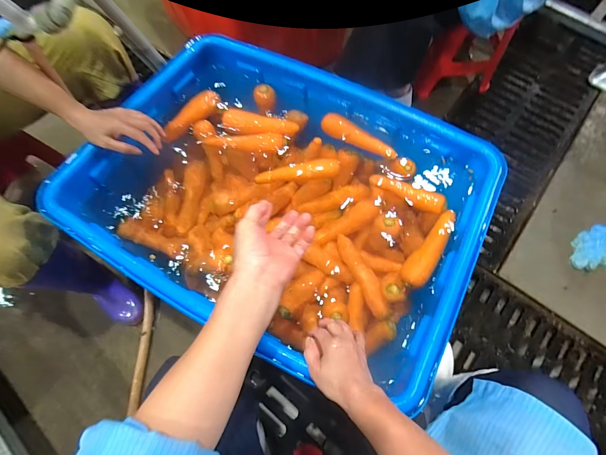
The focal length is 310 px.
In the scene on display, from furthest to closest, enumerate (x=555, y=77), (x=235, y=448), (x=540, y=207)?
(x=555, y=77) > (x=540, y=207) > (x=235, y=448)

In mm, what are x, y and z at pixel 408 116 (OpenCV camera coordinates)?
(209, -221, 615)

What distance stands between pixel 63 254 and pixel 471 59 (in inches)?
58.37

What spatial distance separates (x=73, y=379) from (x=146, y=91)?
0.660m

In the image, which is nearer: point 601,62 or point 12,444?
point 12,444

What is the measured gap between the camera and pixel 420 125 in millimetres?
615

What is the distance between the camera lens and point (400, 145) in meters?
0.648

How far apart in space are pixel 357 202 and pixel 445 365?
0.436 meters

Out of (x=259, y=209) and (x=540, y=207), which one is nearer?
(x=259, y=209)

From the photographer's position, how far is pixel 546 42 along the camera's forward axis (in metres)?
1.227

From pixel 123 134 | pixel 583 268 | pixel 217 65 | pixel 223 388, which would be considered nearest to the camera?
pixel 223 388

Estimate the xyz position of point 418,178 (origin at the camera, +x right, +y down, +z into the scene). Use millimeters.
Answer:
(243, -103, 654)

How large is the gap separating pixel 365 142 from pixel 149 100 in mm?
454

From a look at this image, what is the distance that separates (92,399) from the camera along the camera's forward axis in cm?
70.7

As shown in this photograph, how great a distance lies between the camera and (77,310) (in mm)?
750

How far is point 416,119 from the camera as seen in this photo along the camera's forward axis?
61.2 cm

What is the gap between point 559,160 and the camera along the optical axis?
100.3 cm

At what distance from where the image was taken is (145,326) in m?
0.759

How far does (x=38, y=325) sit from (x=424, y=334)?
2.864 ft

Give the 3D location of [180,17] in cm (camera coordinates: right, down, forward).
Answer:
(-41.3, -71.0, 104.8)

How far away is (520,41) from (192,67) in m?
1.281

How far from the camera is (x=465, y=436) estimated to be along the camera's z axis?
37.0 centimetres
